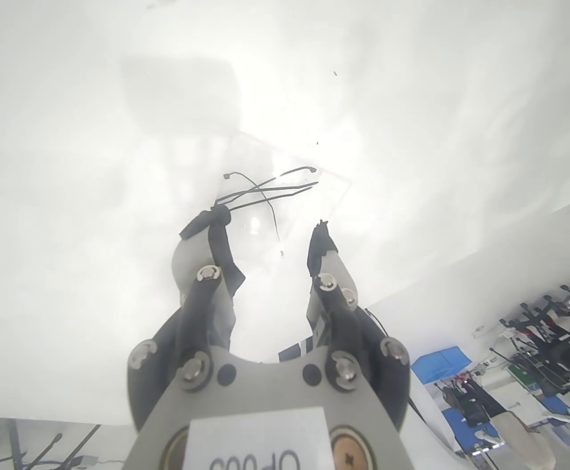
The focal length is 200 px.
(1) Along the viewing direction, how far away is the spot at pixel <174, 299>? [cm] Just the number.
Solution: 23.3
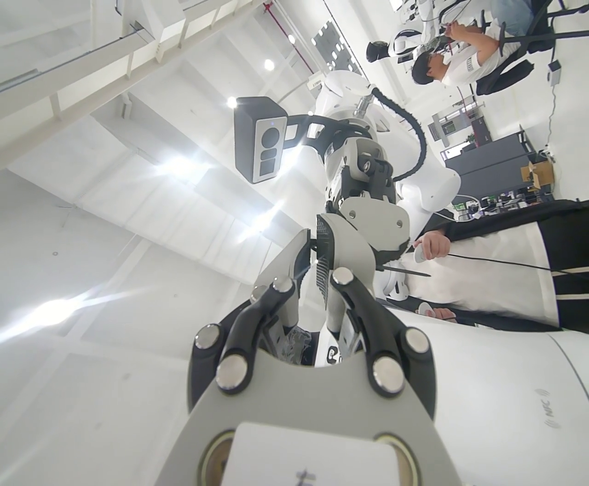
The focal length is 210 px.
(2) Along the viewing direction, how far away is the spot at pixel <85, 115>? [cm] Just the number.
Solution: 393.1
